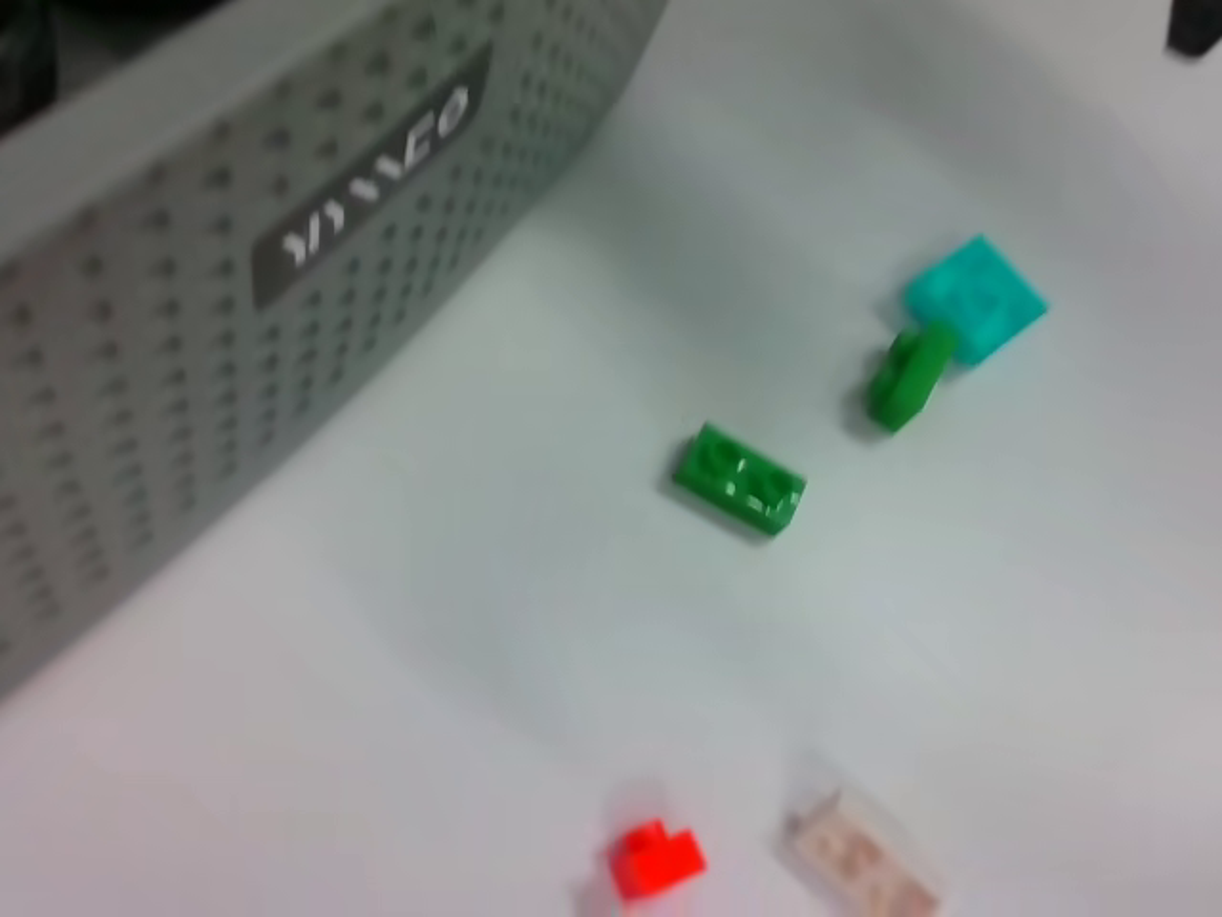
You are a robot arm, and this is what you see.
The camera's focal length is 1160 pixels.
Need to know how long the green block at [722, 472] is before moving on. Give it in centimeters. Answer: It's 3.0 centimeters long.
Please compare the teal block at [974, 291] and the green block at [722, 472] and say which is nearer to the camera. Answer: Looks like the green block.
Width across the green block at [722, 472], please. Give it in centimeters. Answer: Looks like 1.7 centimeters.
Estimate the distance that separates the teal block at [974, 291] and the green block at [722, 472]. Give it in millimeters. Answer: Somewhere around 109 millimeters.
